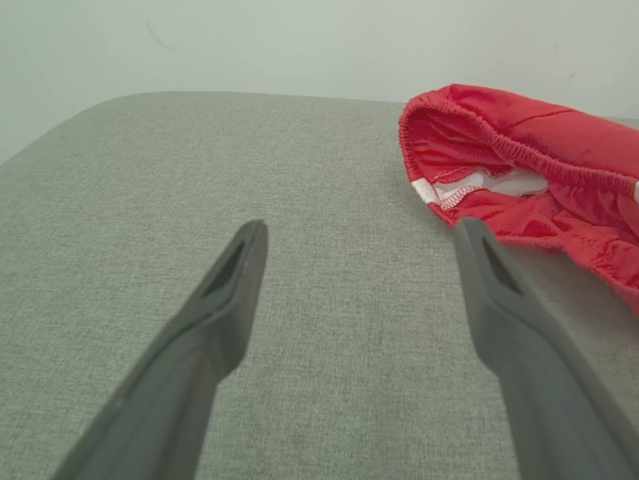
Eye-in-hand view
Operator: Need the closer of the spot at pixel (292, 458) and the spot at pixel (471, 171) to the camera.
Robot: the spot at pixel (292, 458)
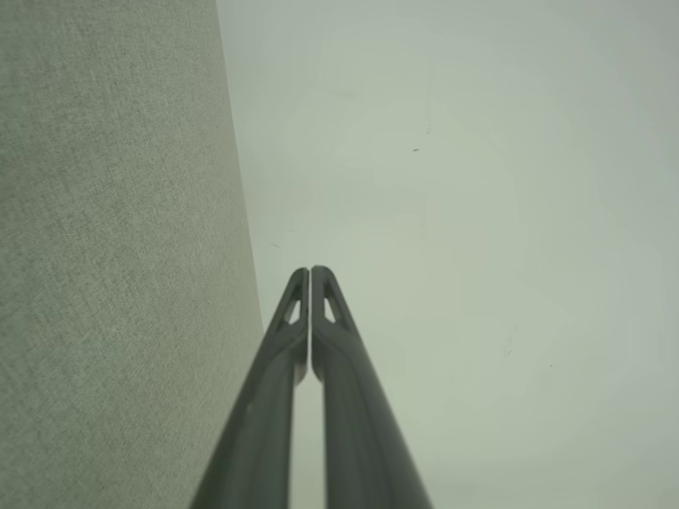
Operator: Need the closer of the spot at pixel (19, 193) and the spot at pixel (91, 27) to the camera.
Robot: the spot at pixel (19, 193)
